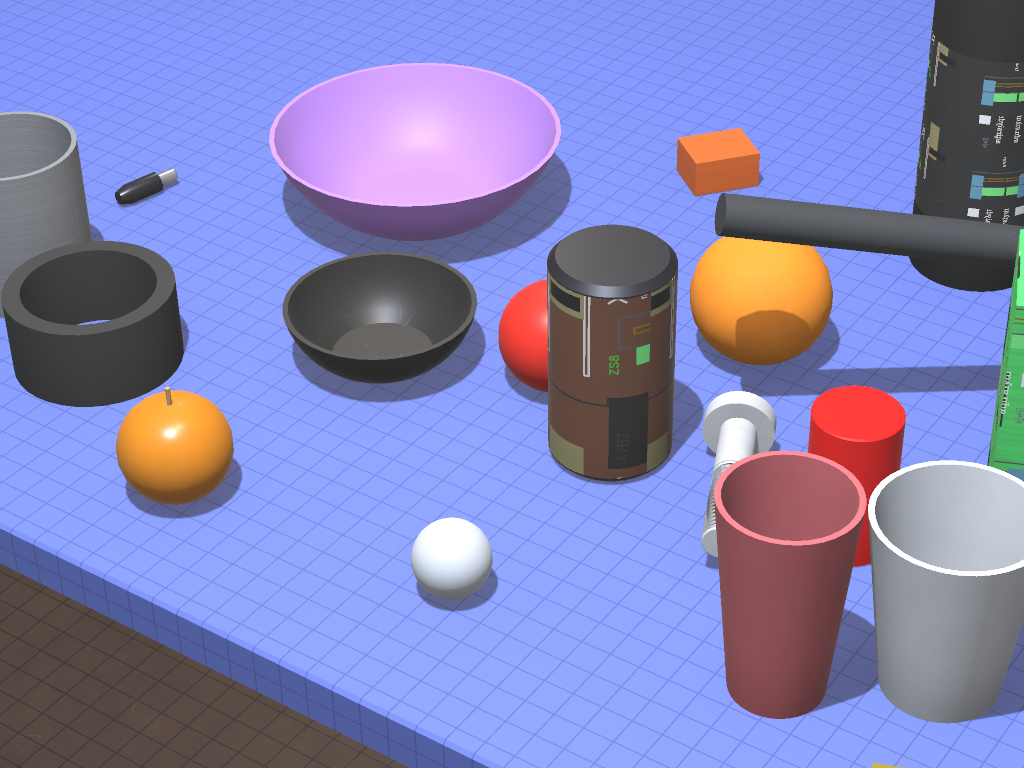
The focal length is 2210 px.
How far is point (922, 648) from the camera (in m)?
0.979
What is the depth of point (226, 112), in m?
1.489
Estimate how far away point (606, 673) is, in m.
1.038
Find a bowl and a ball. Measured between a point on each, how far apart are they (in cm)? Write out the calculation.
Bowl: pixel (415, 147), depth ≈ 142.5 cm
Ball: pixel (451, 558), depth ≈ 105.7 cm
Gap across the image ≈ 23.9 cm
Depth gap = 142.5 - 105.7 = 36.8 cm
Distance = sqrt(gap across the image^2 + depth gap^2) = sqrt(23.9^2 + 36.8^2) = 43.9 cm
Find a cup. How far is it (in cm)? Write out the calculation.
Pixel: (938, 610)
Edge pixels: (946, 460), (946, 722)
Size in the image = 722 - 460 = 262 px
Physical size ≈ 11.9 cm
Depth = focal length * physical size / size in the image = 2210 * 11.9 / 262 = 100.4 cm
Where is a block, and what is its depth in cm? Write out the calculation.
Pixel: (718, 161)
Edge pixels: (677, 168), (759, 154)
Size in the image = sqrt((759 - 677)^2 + (168 - 154)^2) = 83 px
Physical size ≈ 5.4 cm
Depth = focal length * physical size / size in the image = 2210 * 5.4 / 83 = 143.8 cm
